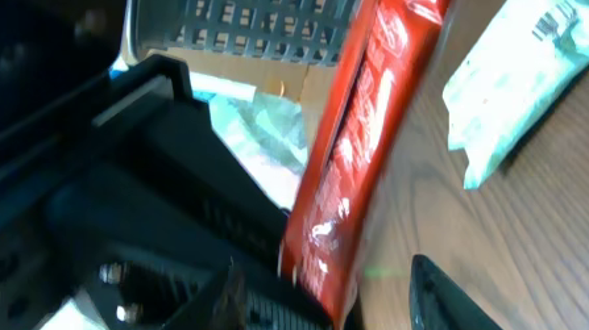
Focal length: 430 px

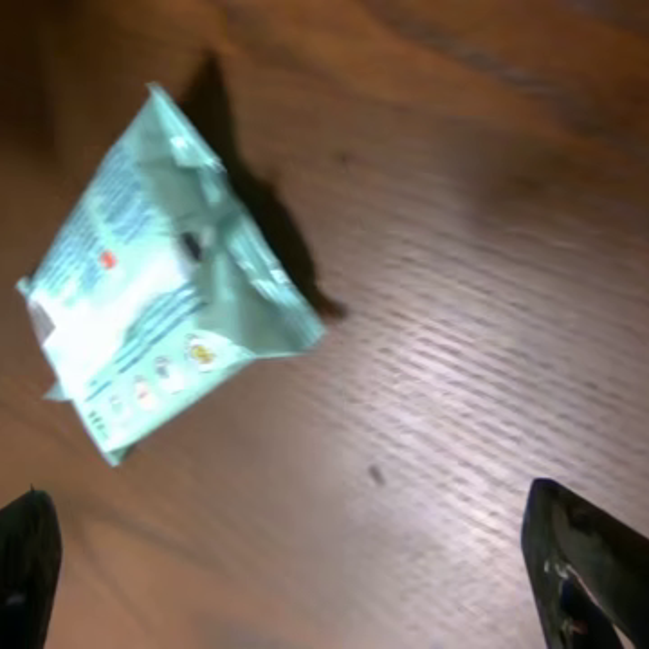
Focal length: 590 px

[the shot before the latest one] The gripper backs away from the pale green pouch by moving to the left.
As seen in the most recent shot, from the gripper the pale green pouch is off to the left.
